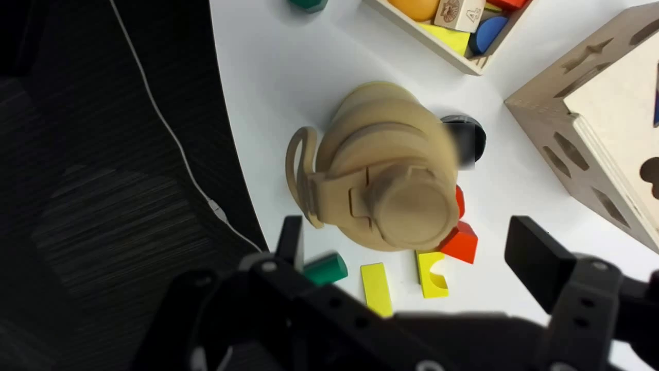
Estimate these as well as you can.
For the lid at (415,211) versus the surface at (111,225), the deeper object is the surface at (111,225).
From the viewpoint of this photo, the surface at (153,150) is 43 inches away.
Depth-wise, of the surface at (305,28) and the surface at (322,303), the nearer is the surface at (322,303).
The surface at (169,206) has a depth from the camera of 46 inches.
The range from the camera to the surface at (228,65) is 16 inches.
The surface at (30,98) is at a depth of 42 inches.
